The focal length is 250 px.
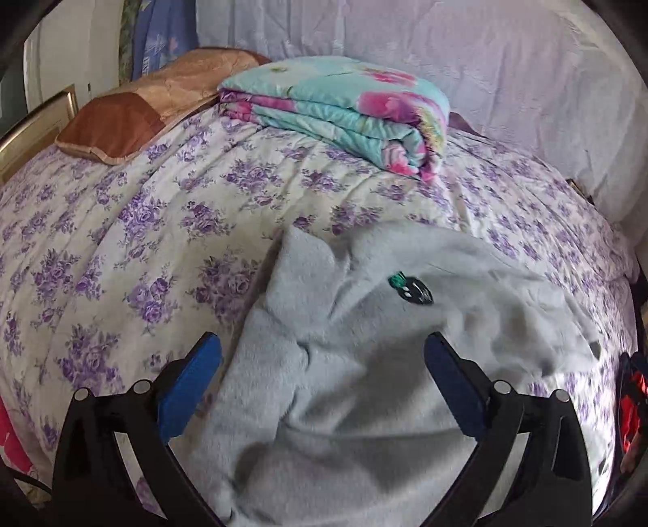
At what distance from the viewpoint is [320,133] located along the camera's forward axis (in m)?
0.377

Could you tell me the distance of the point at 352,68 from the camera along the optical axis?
43.5cm

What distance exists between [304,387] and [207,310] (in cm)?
10.1

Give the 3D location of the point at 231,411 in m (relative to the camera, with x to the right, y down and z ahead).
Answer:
(-0.051, 0.082, 0.116)

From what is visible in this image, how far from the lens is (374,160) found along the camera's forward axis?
0.363m

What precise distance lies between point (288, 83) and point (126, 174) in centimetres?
30.7

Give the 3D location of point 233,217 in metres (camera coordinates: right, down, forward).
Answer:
(-0.097, -0.053, 0.254)

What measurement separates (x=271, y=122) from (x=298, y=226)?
262 mm

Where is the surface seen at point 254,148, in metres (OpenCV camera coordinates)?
(-0.104, -0.177, 0.337)

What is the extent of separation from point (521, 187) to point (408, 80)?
397 mm

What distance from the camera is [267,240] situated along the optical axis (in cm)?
24.7

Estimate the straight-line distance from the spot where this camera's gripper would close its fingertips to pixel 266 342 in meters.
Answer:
0.034

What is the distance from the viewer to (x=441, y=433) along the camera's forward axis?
131 millimetres

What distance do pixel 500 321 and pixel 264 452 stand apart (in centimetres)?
26.0

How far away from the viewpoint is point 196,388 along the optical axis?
0.251 ft

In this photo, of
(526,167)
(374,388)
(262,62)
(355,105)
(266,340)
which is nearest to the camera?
(266,340)

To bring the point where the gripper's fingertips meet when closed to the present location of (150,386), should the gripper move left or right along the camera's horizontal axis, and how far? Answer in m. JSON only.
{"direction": "left", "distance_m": 0.057}

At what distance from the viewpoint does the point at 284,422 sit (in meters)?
0.135

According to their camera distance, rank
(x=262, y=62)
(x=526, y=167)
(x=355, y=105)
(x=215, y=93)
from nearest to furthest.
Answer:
(x=355, y=105) → (x=215, y=93) → (x=526, y=167) → (x=262, y=62)

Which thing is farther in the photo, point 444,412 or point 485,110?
point 485,110

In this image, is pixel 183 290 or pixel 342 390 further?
pixel 183 290

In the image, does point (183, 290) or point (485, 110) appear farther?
point (485, 110)

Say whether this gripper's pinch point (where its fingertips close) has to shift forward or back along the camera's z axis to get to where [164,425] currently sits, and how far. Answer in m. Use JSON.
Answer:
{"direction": "back", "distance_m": 0.078}

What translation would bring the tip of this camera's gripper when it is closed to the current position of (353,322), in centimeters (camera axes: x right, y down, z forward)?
(2.3, 0.8, 5.3)

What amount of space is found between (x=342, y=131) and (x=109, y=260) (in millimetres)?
376

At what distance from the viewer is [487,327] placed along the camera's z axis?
0.699 ft

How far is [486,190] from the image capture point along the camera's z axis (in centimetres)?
45.1
